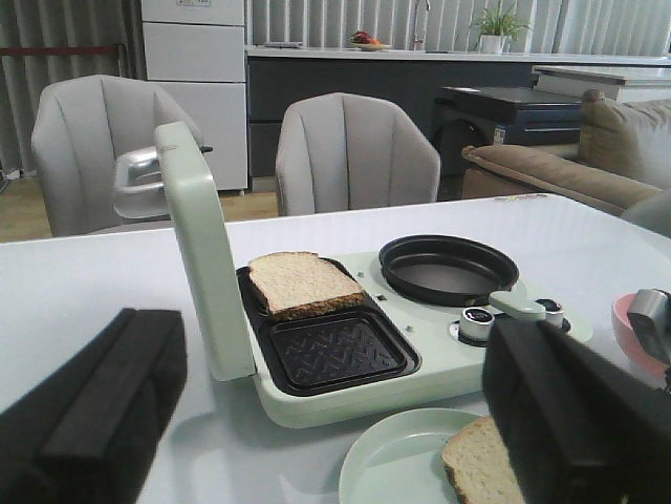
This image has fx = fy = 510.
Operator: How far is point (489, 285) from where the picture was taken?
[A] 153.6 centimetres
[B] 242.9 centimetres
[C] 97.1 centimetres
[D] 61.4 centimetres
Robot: [D] 61.4 centimetres
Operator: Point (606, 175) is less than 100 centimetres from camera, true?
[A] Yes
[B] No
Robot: [B] No
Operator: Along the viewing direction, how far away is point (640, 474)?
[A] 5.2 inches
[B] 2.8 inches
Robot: [B] 2.8 inches
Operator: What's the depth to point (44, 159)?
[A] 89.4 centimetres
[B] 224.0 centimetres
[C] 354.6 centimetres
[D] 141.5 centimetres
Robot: [D] 141.5 centimetres
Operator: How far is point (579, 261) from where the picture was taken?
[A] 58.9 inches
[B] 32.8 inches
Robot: [B] 32.8 inches
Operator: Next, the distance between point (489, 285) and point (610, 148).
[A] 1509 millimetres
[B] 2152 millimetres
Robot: [A] 1509 millimetres
